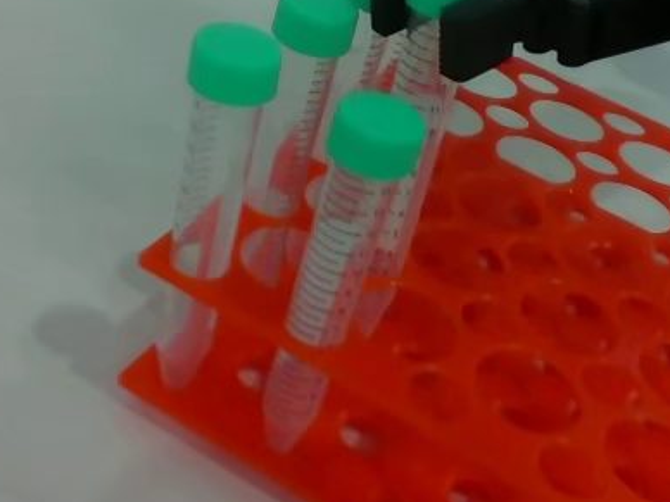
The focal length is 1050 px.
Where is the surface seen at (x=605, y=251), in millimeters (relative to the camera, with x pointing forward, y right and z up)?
(344, 89, 0)

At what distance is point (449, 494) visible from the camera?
0.975ft

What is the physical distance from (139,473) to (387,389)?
0.249 feet

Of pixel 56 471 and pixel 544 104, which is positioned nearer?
pixel 56 471

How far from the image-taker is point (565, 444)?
0.26 metres

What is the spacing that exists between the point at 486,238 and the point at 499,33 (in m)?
0.09

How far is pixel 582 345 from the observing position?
0.30m

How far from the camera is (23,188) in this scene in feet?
1.19

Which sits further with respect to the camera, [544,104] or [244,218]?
[544,104]

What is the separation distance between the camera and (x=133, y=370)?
303 mm

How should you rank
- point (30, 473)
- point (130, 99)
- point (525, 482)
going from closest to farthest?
point (525, 482), point (30, 473), point (130, 99)

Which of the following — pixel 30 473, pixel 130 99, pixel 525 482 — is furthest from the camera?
pixel 130 99

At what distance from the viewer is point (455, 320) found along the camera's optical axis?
0.932ft

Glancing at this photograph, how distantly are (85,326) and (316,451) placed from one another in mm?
82

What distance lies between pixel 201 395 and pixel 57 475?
0.04 metres

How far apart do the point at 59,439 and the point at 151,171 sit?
0.420 ft

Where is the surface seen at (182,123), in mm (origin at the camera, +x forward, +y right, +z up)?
(417, -61, 51)

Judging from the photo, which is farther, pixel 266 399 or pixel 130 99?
pixel 130 99

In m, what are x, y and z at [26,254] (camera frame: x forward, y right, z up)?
(0.339, -0.098, -0.001)

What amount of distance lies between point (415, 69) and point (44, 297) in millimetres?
137

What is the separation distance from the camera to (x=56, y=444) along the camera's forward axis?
287mm

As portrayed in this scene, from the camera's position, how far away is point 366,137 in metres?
0.22

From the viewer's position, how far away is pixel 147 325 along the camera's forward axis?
0.33 meters
